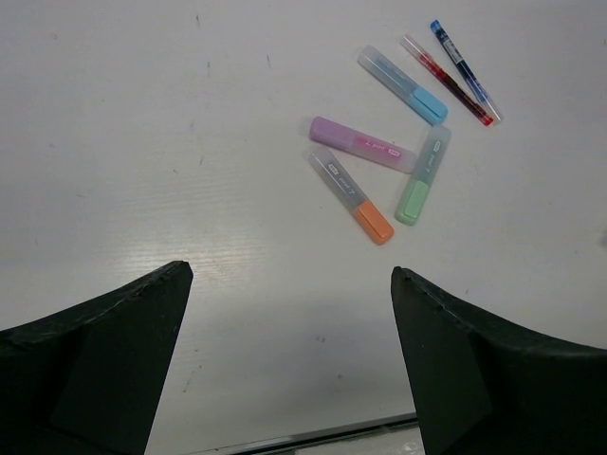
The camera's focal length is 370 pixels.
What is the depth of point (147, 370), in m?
0.112
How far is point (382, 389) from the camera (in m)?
0.362
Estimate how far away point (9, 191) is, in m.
0.339
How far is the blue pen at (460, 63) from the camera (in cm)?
43.1
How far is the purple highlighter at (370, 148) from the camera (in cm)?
39.7
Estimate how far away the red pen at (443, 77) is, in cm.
42.8
